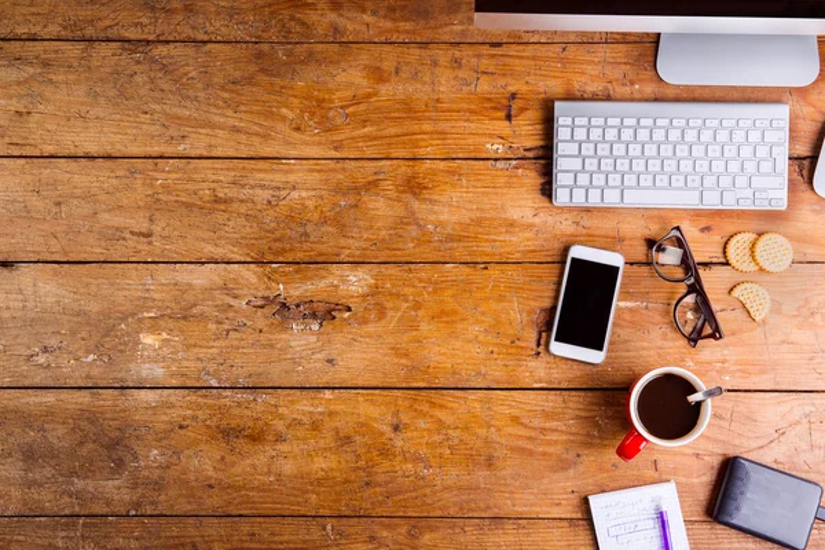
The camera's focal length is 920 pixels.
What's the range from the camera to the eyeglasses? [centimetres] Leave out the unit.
112.0

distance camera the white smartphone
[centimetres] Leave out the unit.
112.4

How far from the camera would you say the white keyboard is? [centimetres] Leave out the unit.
111.0

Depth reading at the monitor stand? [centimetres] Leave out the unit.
111.2

